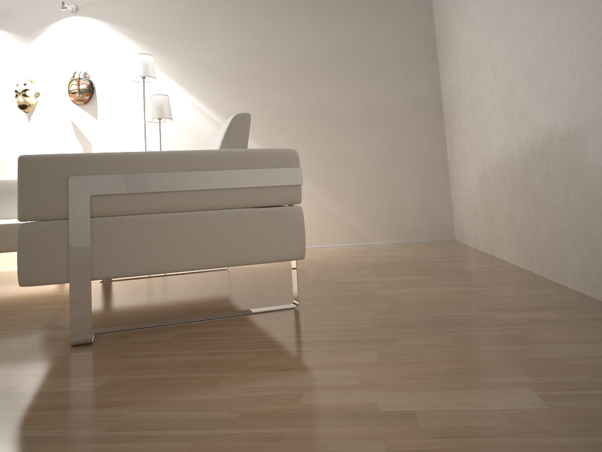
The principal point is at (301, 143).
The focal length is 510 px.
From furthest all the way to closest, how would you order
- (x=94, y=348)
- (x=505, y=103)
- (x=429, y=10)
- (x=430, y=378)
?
1. (x=429, y=10)
2. (x=505, y=103)
3. (x=94, y=348)
4. (x=430, y=378)

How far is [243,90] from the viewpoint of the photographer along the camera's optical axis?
15.2 ft

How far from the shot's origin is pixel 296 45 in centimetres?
464

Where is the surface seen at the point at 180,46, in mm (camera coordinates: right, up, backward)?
(-1119, 895, -4766)

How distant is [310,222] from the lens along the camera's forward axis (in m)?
4.45

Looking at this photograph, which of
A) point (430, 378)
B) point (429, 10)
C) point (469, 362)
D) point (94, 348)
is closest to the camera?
point (430, 378)

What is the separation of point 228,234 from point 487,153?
74.6 inches

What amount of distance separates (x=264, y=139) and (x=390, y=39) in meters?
1.42

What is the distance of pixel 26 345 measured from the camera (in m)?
1.58

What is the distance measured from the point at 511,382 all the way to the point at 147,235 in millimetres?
1100

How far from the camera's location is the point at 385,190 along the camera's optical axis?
4.40m

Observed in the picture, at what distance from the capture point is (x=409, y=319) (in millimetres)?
1591

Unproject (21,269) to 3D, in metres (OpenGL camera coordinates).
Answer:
(-0.82, -0.37, -1.50)

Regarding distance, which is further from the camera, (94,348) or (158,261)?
(158,261)

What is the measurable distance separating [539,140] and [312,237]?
260 centimetres

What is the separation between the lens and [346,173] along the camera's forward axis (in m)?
4.45

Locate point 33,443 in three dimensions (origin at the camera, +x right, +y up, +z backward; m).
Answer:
(-0.45, -0.51, -0.88)

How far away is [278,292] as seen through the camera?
226cm

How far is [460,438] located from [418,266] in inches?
80.4

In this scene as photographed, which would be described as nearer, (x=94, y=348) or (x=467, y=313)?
(x=94, y=348)

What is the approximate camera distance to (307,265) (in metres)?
3.16

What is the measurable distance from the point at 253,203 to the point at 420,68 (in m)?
3.10

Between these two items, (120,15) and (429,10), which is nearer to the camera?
(429,10)
